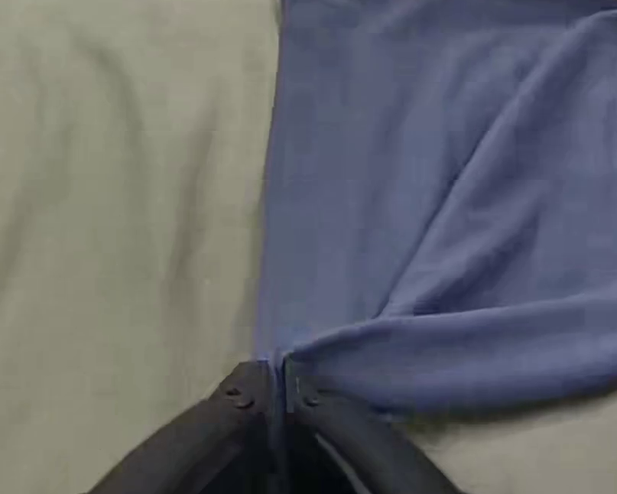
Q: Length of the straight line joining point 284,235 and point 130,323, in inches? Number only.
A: 3.2
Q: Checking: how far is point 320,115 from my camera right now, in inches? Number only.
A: 9.6
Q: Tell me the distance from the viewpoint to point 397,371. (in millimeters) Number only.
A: 151
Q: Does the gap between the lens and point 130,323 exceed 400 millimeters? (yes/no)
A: no
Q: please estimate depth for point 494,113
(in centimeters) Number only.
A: 21.7
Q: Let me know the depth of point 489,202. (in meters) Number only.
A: 0.190
